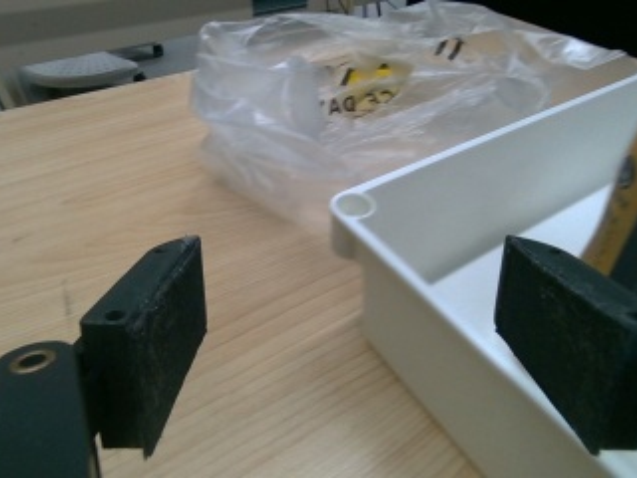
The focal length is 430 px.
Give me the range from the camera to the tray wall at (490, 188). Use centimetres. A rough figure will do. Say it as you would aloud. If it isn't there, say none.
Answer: twenty-five centimetres
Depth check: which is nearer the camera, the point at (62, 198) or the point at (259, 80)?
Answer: the point at (259, 80)
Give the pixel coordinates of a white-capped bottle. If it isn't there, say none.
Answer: none
